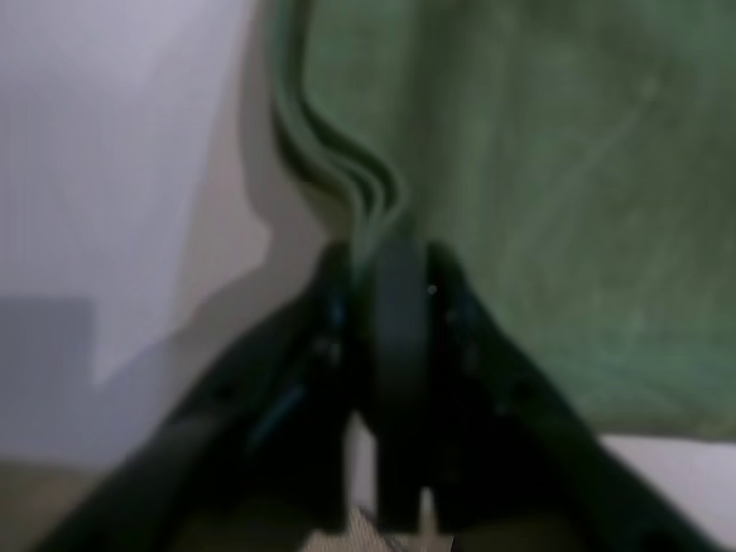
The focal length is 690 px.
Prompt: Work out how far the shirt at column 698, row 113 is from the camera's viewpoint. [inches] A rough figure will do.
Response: 5 in

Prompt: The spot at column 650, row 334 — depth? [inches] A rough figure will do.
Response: 5 in

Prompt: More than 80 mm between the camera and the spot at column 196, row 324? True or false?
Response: True

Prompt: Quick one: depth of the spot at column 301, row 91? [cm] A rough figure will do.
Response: 13 cm

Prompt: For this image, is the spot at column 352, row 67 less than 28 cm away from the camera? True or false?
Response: True

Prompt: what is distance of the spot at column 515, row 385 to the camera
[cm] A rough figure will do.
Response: 8 cm

